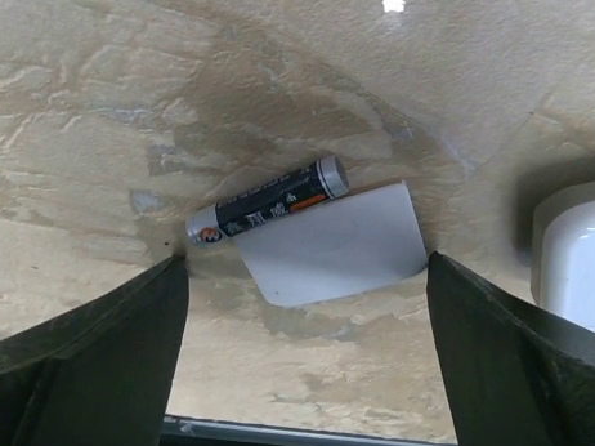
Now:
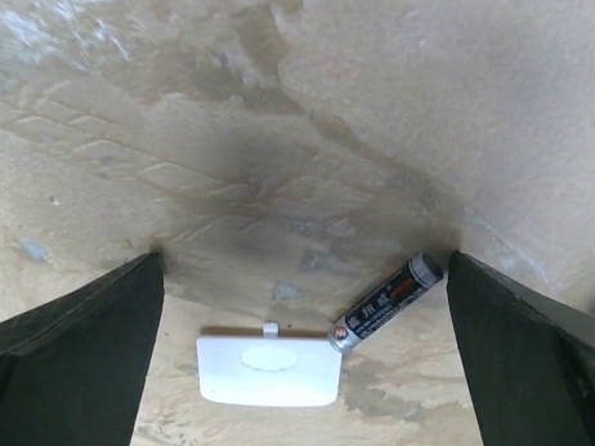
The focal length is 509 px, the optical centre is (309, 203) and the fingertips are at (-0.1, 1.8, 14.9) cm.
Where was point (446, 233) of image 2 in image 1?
[312, 102]
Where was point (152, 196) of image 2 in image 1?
out of view
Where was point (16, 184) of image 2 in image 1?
out of view
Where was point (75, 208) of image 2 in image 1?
out of view
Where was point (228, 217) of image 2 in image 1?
[39, 113]
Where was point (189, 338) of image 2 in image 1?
[63, 269]
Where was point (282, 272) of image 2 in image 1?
[132, 178]
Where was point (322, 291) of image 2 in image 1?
[188, 197]
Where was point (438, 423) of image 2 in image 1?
[377, 340]
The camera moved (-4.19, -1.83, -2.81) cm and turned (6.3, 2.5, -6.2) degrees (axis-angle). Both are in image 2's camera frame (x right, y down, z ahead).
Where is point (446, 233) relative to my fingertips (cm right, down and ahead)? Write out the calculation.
Match in image 1: (312, 102)
Lens distortion: small
With the camera's turn undone = (312, 102) rotated by (-6.3, -2.5, 6.2) degrees = (298, 159)
Disparity in x = 298 - 446 = -148 px
Pixels from centre = 298 - 309 = -11 px
Depth = (focal length * move right - pixels from centre * move ahead) / disparity = (509 * (-4.19) - (-11) * (-2.81)) / (-148) = (-2132.71 - 30.91) / (-148) = -2163.62 / (-148) = 14.6 cm
Right of the camera = (x - centre x) * depth / focal length = (446 - 309) * 14.6 / 509 = 3.9 cm
Down from the camera = (y - centre y) * depth / focal length = (233 - 203) * 14.6 / 509 = 0.9 cm
From the fingertips = (right, down, depth) - fingertips = (3.9, 0.9, 14.6) - (-0.1, 1.8, 14.9) = (4.0, -0.9, -0.3) cm
Would closing now pinch that exact spot? maybe
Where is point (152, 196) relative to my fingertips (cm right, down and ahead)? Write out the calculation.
Match in image 1: out of view, so can't triangulate
Depth by eye ≈ 13.7 cm
Right of the camera = (x - centre x) * depth / focal length = (152 - 309) * 13.7 / 509 = -4.2 cm
Down from the camera = (y - centre y) * depth / focal length = (196 - 203) * 13.7 / 509 = -0.2 cm
From the fingertips = (right, down, depth) - fingertips = (-4.2, -0.2, 13.7) - (-0.1, 1.8, 14.9) = (-4.1, -2.0, -1.2) cm
Would closing now pinch that exact spot? no
